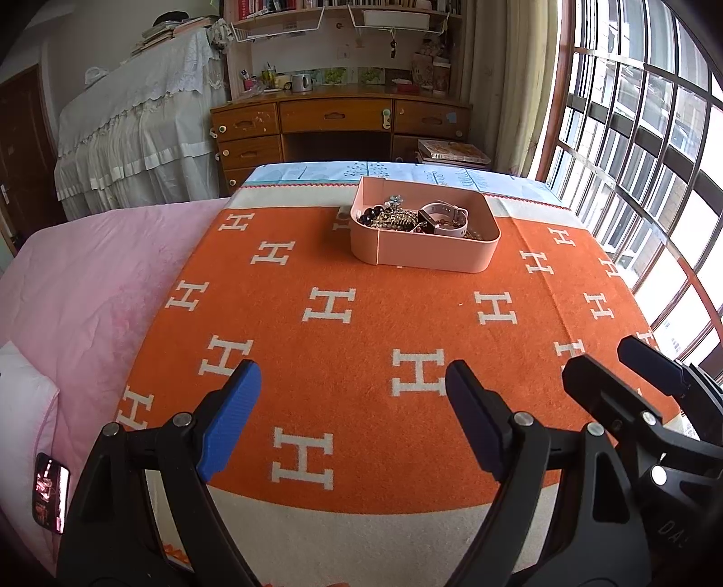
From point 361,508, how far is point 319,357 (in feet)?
0.435

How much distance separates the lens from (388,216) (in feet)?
1.190

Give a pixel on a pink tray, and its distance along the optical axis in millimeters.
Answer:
(429, 258), 301 millimeters

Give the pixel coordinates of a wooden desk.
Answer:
(339, 122)

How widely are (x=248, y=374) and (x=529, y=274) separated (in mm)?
337

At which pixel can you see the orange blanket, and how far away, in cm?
[362, 343], 24.5 cm

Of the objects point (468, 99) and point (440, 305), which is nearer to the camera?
point (440, 305)

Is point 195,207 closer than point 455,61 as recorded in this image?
Yes

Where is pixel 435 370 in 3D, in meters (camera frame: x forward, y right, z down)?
(0.224, 0.069, 0.075)

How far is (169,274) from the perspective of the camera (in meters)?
0.501

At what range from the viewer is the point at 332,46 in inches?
45.90

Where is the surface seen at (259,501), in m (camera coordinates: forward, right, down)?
(0.146, -0.069, 0.159)

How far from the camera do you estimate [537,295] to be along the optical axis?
0.280m

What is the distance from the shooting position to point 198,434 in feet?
0.212

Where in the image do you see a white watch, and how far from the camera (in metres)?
[445, 215], 0.355 metres

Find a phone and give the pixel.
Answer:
(51, 493)

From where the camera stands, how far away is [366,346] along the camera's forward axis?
0.799 feet

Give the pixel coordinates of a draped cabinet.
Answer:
(136, 136)

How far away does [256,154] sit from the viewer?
1.172 meters

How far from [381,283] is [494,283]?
5.24 inches

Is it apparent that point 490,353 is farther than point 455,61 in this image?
No

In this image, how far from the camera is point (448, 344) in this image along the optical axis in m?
0.242

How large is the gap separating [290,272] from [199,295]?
0.112 metres
